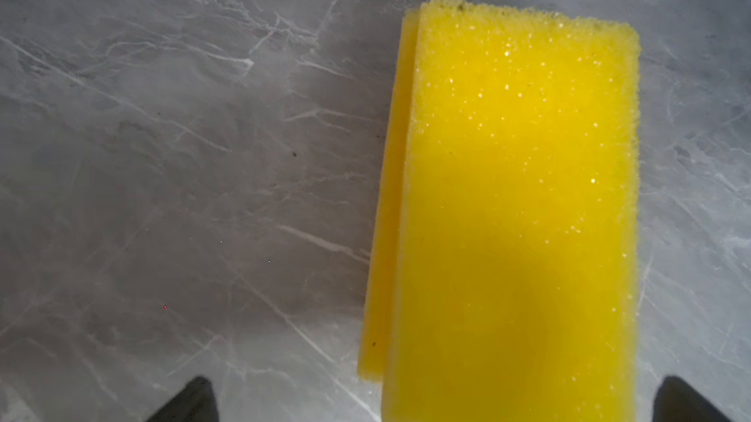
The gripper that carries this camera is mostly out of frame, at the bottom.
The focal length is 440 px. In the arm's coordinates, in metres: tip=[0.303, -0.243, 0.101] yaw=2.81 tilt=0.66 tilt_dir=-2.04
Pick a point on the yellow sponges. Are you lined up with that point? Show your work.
Yellow sponges: pixel (519, 231)
Where the gripper would land if lowered straight down: (424, 377)
Gap right in the picture ≈ 0.026 m
Gap up in the picture ≈ 0.035 m
Picture right, in the arm's axes = (cos(yaw), sin(yaw)) = (cos(2.81), sin(2.81)) = (-0.946, 0.326)
Picture up, in the arm's axes = (-sin(yaw), cos(yaw)) = (-0.326, -0.946)
Move = gap right × picture right + gap up × picture up = 0.026 × (-0.946, 0.326) + 0.035 × (-0.326, -0.946) = (-0.036, -0.025) m
Target = tip + move = (0.303, -0.243) + (-0.036, -0.025) = (0.267, -0.268) m
Length of the move = √((-0.036)² + (-0.025)²) = 0.044 m
Lined up (within 0.02 m)? 0.044 ≥ 0.02, so no
